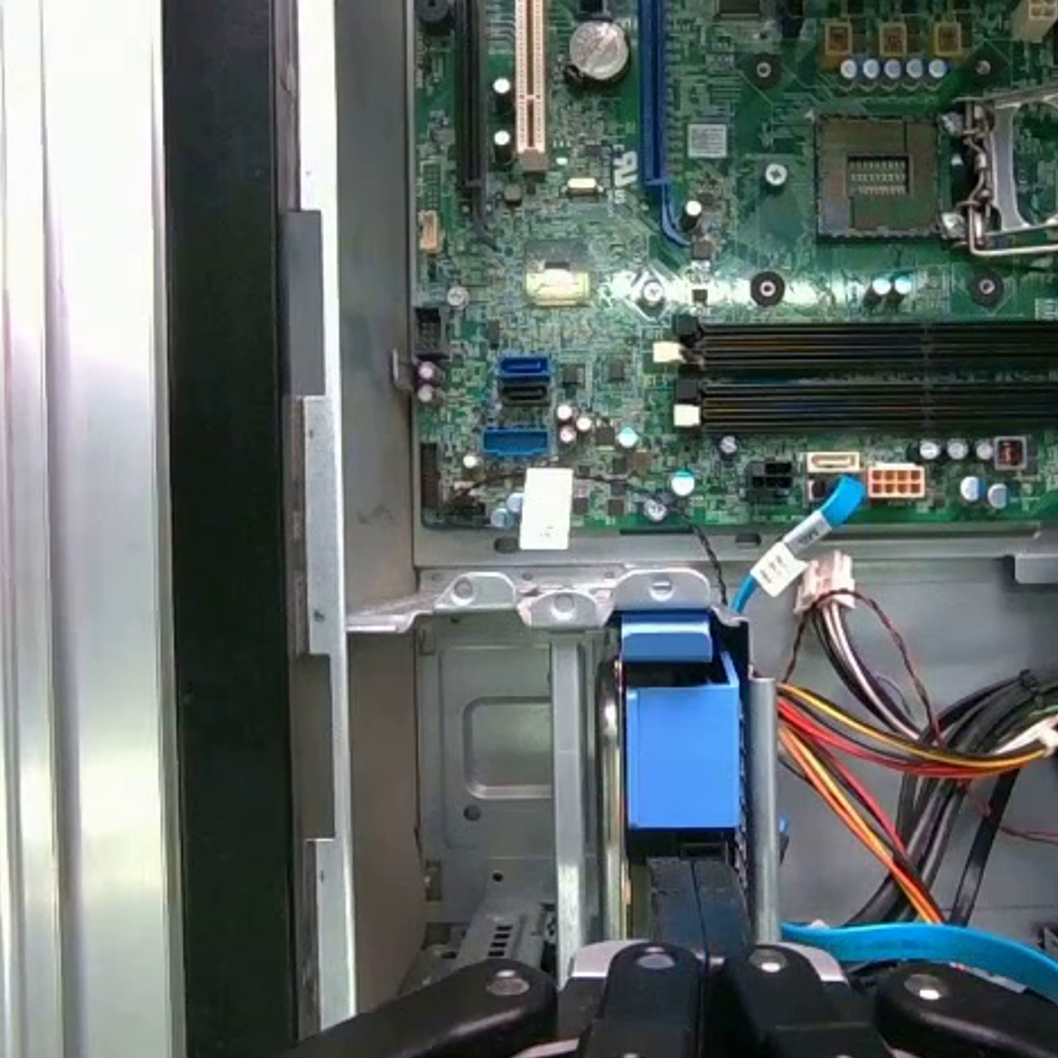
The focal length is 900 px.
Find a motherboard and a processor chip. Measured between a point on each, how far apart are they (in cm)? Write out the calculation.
Motherboard: pixel (704, 292), depth ≈ 30.5 cm
Processor chip: pixel (880, 191), depth ≈ 30.6 cm
Gap in the image plane ≈ 7.1 cm
Depth gap = 30.6 - 30.5 = 0.1 cm
Total distance = √(gap in the image plane² + depth gap²) = √(7.1² + 0.1²) = 7.1 cm
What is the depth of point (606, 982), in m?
0.110
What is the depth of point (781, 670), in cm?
31.7
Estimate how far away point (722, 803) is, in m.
0.166
